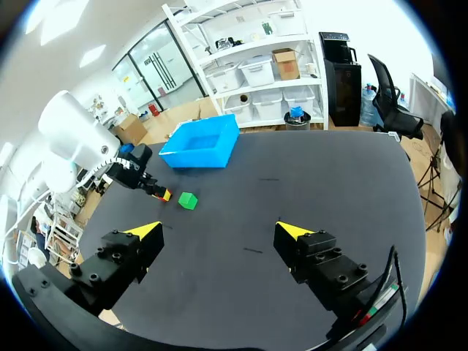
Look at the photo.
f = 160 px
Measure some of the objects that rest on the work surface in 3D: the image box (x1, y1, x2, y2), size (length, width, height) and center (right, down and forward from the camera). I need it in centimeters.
1. green cube: [178, 192, 197, 210], [3.3, 3.1, 2.7], [-10.8, 6.5, 35.9] cm

